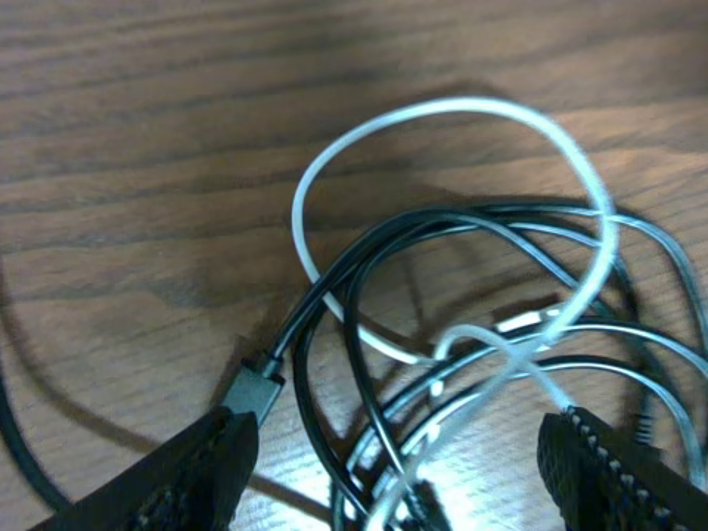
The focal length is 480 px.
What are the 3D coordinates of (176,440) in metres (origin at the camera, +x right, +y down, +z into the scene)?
(-0.028, 0.028, 0.080)

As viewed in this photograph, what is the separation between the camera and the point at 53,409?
149 millimetres

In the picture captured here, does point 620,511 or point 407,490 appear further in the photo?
point 407,490

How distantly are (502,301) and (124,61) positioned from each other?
0.14 meters

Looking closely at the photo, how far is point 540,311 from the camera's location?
0.515ft

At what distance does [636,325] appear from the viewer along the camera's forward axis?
153 mm

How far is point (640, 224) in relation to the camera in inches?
6.20

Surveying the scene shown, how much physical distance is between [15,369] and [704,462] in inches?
8.93

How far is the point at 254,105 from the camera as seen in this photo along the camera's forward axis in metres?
0.15

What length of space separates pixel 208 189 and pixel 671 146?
160 millimetres

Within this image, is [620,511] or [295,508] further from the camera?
[295,508]

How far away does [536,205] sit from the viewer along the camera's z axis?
0.16m

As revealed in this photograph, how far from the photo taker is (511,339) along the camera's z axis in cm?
15.4

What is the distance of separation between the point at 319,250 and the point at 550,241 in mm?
78

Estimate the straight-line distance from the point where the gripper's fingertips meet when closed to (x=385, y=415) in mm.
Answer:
57

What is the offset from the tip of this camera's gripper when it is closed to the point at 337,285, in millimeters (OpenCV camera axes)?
(-14, -28, 57)

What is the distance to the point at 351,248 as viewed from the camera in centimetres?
15.2

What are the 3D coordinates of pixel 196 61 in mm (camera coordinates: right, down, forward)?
(-48, -64, 154)

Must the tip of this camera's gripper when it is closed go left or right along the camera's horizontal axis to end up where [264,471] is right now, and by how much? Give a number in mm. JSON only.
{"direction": "left", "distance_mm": 36}

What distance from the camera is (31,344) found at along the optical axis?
149 millimetres

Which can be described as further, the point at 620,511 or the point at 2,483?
the point at 2,483

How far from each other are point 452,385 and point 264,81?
0.12 metres

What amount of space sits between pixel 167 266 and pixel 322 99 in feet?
0.23

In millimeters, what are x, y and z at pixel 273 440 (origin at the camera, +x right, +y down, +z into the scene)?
(-25, 54, 152)

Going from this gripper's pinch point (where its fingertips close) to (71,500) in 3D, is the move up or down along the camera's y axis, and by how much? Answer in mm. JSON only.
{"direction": "down", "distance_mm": 35}
